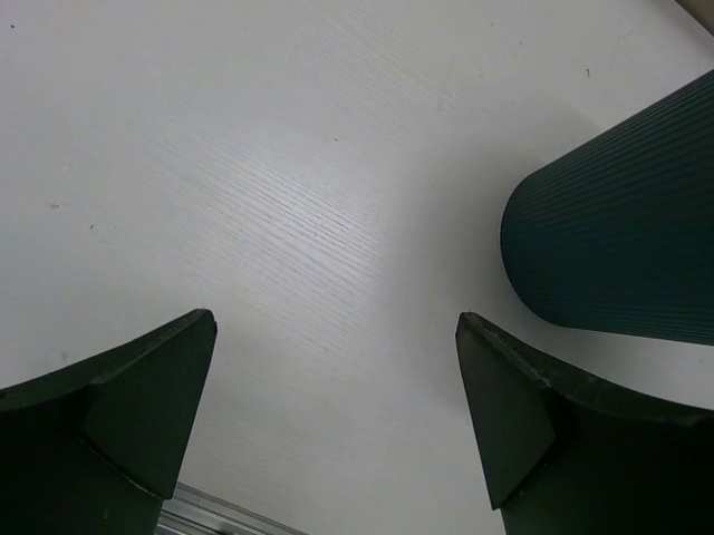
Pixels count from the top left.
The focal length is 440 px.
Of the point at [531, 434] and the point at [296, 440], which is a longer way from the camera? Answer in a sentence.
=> Of the point at [531, 434] and the point at [296, 440], the one farther from the camera is the point at [296, 440].
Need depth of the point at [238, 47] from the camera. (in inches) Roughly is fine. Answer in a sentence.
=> In this image, the depth of the point at [238, 47] is roughly 14 in.
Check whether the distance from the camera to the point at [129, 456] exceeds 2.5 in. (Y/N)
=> Y
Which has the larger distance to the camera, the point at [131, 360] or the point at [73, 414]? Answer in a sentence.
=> Between the point at [131, 360] and the point at [73, 414], the one lying at greater depth is the point at [131, 360].
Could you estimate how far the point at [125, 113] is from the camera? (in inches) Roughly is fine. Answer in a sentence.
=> The z-distance from the camera to the point at [125, 113] is 13 in.
